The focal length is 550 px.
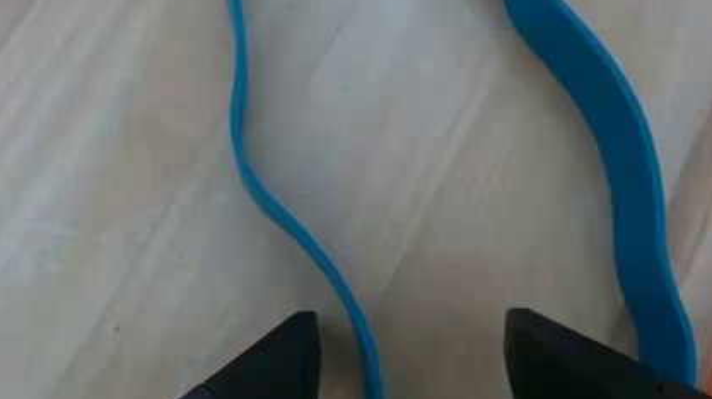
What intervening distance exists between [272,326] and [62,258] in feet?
0.133

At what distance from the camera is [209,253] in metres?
0.104

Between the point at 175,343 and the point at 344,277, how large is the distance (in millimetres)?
33

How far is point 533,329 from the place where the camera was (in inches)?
3.66

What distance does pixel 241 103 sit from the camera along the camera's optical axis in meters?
0.108

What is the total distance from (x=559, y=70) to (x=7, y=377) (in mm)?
121

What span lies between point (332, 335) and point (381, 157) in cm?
3.6

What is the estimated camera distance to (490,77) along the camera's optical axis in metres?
0.115

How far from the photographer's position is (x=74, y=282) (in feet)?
0.330

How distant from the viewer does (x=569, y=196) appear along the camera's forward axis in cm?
11.2

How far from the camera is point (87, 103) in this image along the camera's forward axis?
10.7cm

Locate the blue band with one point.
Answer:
[608,140]

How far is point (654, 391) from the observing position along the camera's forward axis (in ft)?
0.224

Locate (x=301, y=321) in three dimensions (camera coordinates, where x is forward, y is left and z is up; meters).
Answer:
(0.098, 0.010, -0.022)

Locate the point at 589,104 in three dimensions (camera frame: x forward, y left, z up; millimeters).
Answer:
(113, -48, 19)
